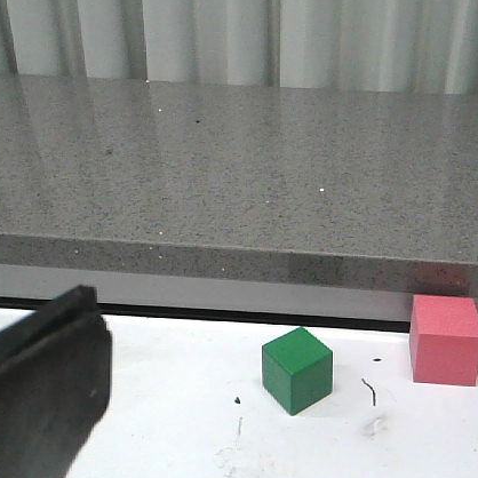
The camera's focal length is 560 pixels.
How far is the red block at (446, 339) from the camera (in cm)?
54.0
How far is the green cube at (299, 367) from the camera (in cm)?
54.5
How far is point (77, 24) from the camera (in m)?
1.164
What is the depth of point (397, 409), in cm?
51.7
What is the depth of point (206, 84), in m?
1.166
